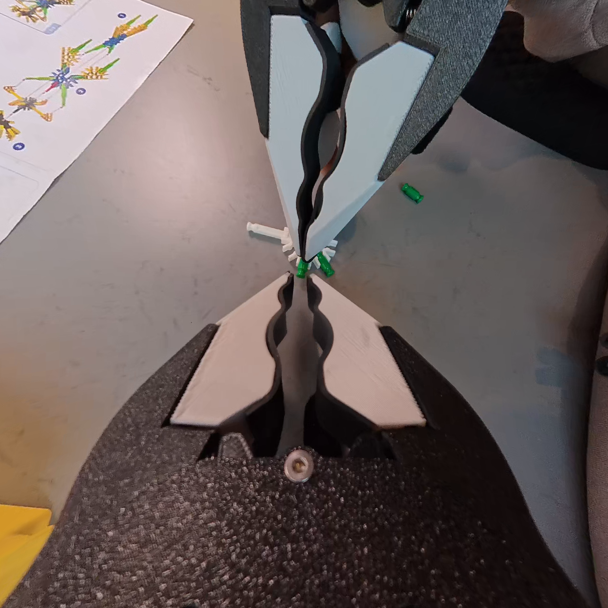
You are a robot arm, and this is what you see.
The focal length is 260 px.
Ranking the printed instruction sheet at pixel (66, 82) and the short green rod at pixel (301, 268) by depth, the farther comes out as the printed instruction sheet.
A straight line from the table at pixel (131, 263) to the short green rod at pixel (301, 268) would be one hundred seven millimetres long.
Looking through the camera, the loose green rod at pixel (412, 193) is about one hundred ninety-three millimetres away.
The Euclidean distance from the printed instruction sheet at pixel (66, 82) to the loose green rod at pixel (412, 193) measures two hundred seventy-five millimetres.
The white rod at pixel (266, 230) is more remote from the camera than the point at (339, 331) by eighty millimetres.
The scene depth at the table at pixel (131, 263) is one hundred sixty-two millimetres.
Measured in 3D, the distance from the point at (159, 6) to the point at (77, 144) is one hundred sixty millimetres.
Looking at the point at (191, 57) and the point at (288, 352), the one further back is the point at (191, 57).
